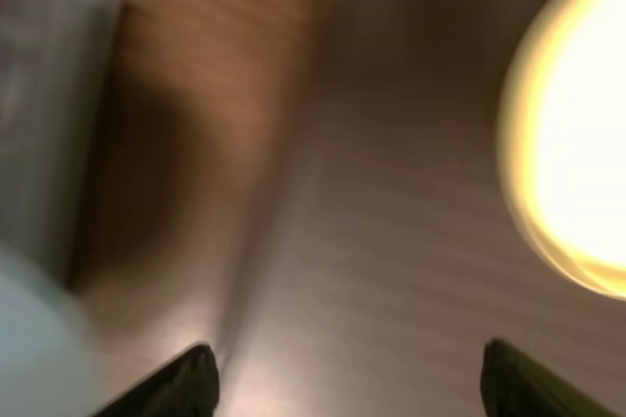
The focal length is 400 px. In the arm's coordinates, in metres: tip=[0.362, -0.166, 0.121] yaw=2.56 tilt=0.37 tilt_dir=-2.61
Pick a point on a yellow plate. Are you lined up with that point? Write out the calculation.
Yellow plate: at (616, 148)
Spot straight below the gripper: (301, 255)
Offset right in the image ≈ 0.177 m
Offset up in the image ≈ 0.062 m
Image right, in the arm's axes = (cos(yaw), sin(yaw)) = (cos(2.56), sin(2.56)) = (-0.836, 0.549)
Image up, in the arm's axes = (-sin(yaw), cos(yaw)) = (-0.549, -0.836)
Move = offset right × image right + offset up × image up = 0.177 × (-0.836, 0.549) + 0.062 × (-0.549, -0.836) = (-0.182, 0.045) m
New position = tip + move = (0.362, -0.166) + (-0.182, 0.045) = (0.180, -0.121) m
Distance to move = √((-0.182)² + 0.045²) = 0.187 m
Lined up (within 0.02 m)? 0.187 ≥ 0.02, so no
